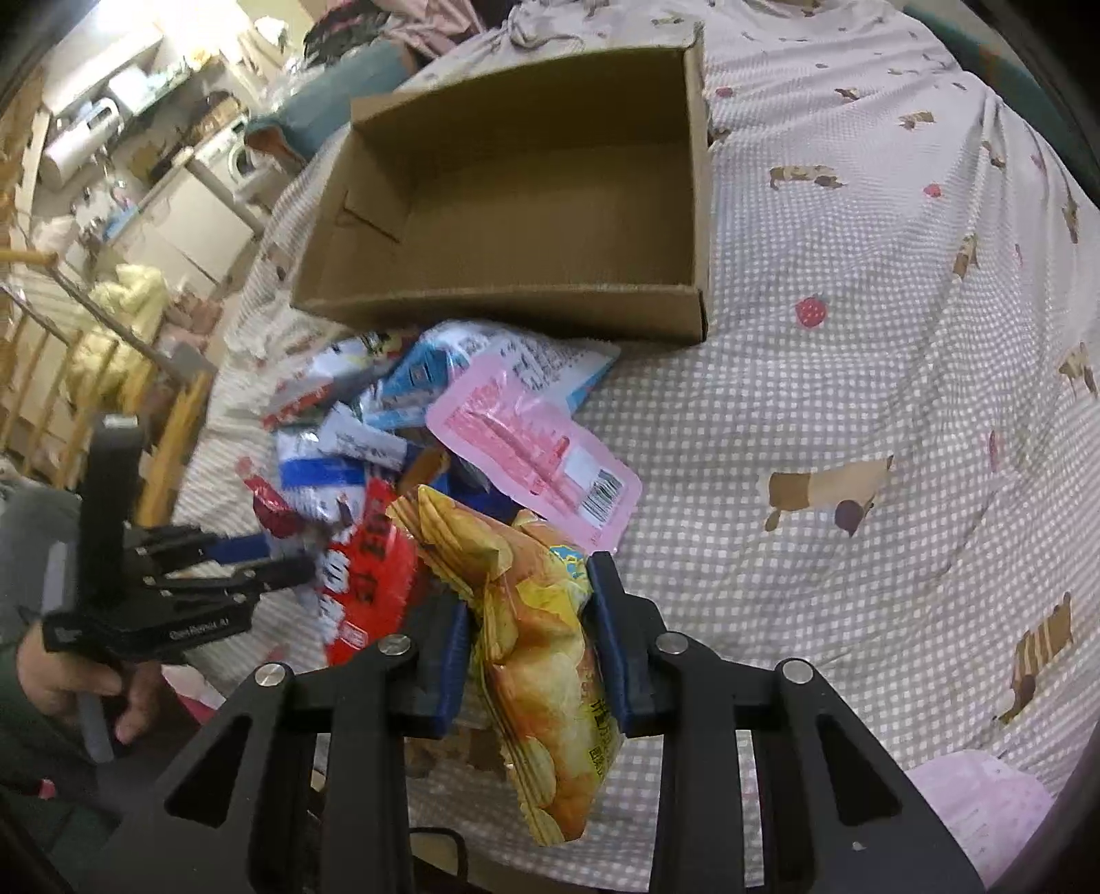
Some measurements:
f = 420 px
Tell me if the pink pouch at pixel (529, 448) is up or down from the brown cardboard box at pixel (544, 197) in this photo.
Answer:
down
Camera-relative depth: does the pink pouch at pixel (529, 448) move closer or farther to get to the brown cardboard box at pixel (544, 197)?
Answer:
farther
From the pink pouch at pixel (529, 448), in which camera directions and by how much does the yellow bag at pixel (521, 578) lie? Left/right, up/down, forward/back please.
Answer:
left: 0.1 cm; down: 3.1 cm; back: 10.8 cm
